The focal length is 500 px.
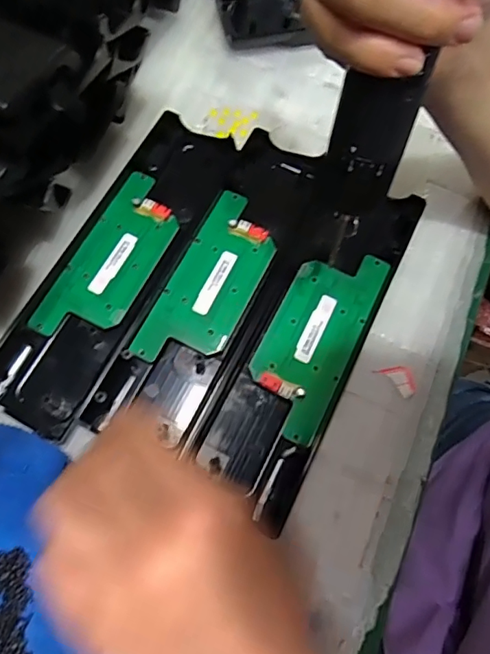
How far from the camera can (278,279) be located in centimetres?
35.4

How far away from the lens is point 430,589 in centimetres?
38.4

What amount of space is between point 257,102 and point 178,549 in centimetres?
34.6

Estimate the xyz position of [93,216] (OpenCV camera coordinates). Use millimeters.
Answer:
(-114, -83, 356)

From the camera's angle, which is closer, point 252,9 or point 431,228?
point 431,228

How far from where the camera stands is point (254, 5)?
422 millimetres

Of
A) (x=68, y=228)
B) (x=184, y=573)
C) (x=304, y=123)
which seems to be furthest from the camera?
(x=304, y=123)

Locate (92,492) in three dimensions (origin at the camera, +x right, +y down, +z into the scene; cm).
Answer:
(-6.0, 6.4, 19.3)

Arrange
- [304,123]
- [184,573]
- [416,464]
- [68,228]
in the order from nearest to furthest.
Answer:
1. [184,573]
2. [416,464]
3. [68,228]
4. [304,123]

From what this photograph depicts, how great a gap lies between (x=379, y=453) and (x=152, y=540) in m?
0.181

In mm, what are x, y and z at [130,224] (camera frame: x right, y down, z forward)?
(-84, -75, 348)

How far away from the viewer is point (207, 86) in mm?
402

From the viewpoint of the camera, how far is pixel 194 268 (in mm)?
341

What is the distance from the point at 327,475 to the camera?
12.34 inches

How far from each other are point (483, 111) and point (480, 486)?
11.06 inches

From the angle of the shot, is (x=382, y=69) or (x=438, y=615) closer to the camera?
(x=382, y=69)

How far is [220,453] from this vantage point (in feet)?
1.013

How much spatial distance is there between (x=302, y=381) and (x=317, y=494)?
2.66 inches

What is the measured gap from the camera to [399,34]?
0.177 metres

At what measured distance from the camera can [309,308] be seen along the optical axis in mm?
336

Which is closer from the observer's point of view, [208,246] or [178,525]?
[178,525]

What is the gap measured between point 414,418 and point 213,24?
0.362 meters

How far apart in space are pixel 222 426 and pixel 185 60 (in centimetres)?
31.0
